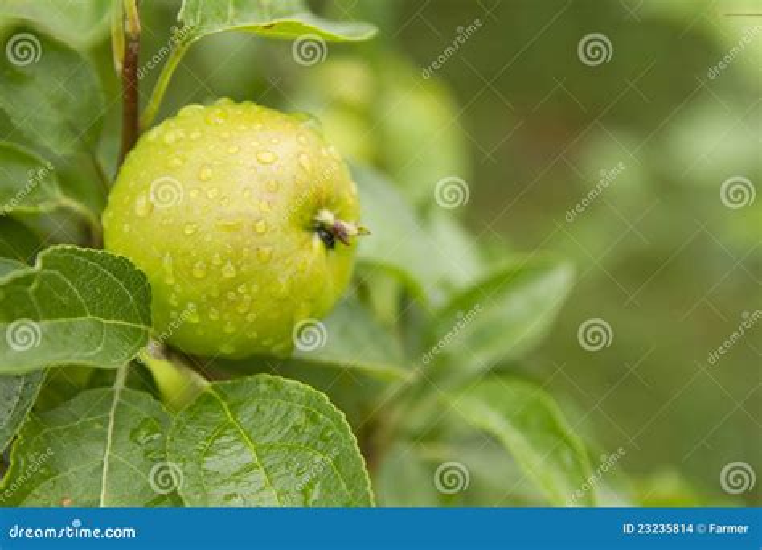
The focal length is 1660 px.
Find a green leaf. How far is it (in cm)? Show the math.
Position in the image: (267, 447)
Edge pixels: (171, 433), (364, 463)
Span in pixels = √((364 - 171)² + (463 - 433)²) = 195 px
Physical span ≈ 4.7 cm
Distance = focal length × physical span / span in pixels = 1660 × 4.7 / 195 = 40.0 cm
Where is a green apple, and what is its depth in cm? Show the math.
Position in the image: (235, 225)
Edge pixels: (200, 106), (277, 354)
Span in pixels = √((277 - 200)² + (354 - 106)²) = 260 px
Physical span ≈ 6.2 cm
Distance = focal length × physical span / span in pixels = 1660 × 6.2 / 260 = 39.6 cm
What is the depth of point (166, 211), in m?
0.39
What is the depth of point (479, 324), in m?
0.52
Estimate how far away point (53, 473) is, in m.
0.39
